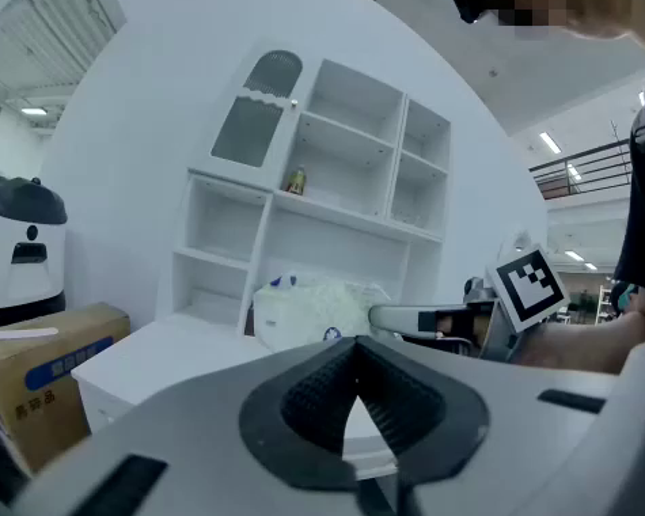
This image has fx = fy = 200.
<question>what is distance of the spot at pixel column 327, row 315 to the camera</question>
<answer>It's 19.9 cm away.</answer>
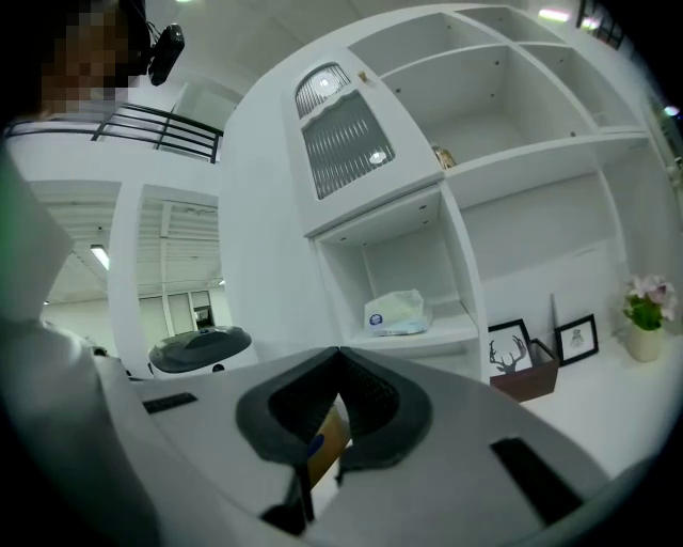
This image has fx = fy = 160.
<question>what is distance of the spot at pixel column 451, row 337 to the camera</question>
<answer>It's 22.7 cm away.</answer>
